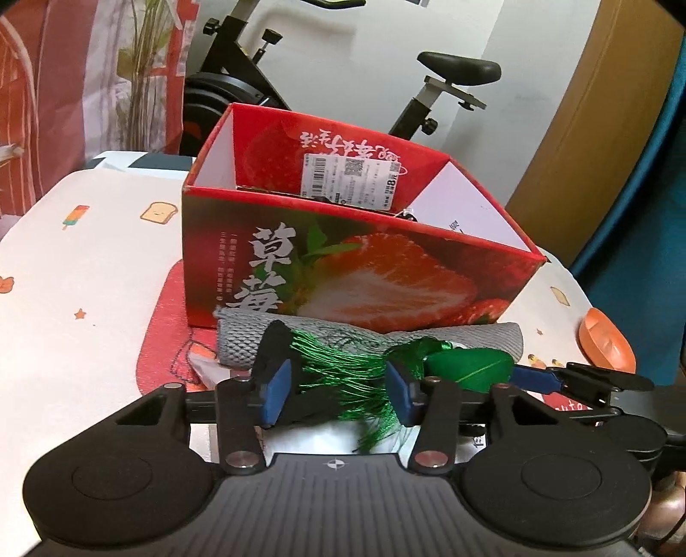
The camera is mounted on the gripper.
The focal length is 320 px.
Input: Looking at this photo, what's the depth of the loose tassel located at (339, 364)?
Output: 17.7 cm
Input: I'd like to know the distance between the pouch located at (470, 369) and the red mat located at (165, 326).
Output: 23.1 cm
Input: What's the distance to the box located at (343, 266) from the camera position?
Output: 21.8 cm
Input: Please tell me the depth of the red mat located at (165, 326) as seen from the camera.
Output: 23.5 cm
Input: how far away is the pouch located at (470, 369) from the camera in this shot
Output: 18.8 cm
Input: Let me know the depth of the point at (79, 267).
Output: 23.9 cm
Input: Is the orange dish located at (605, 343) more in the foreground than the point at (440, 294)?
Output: No
